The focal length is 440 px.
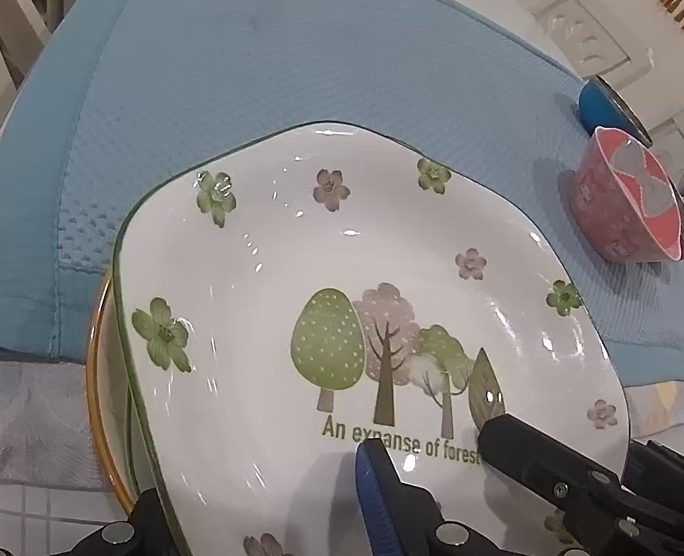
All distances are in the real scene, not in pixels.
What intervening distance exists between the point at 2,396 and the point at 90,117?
12.9 cm

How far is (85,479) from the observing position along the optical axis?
0.363 feet

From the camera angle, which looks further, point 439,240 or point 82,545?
point 439,240

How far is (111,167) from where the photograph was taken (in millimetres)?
160

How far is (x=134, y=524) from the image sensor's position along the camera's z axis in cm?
7.2

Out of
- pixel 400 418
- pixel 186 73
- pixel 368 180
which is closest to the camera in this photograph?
pixel 400 418

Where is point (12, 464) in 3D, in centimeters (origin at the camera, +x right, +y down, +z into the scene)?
(-10.8, 5.9, 10.1)

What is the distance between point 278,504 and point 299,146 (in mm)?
120

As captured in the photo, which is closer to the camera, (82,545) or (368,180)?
(82,545)

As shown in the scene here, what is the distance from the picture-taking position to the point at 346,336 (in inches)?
5.94

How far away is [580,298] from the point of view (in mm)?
182

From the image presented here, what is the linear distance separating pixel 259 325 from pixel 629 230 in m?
0.299

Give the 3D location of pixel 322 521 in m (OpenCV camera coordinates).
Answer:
(-0.004, 0.068, 0.108)

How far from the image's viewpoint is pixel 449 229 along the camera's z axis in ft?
0.611

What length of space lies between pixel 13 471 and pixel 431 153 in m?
0.273

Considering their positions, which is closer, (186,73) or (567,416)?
(567,416)

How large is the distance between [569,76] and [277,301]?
0.664 meters

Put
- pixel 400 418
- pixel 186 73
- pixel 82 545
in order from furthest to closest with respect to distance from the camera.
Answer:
1. pixel 186 73
2. pixel 400 418
3. pixel 82 545

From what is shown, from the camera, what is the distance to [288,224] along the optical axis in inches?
6.04

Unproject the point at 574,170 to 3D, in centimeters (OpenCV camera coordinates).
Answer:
(23.4, -11.3, 37.9)

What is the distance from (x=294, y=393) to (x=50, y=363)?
84mm

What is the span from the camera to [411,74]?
0.306 metres

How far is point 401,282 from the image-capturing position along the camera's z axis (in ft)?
0.567
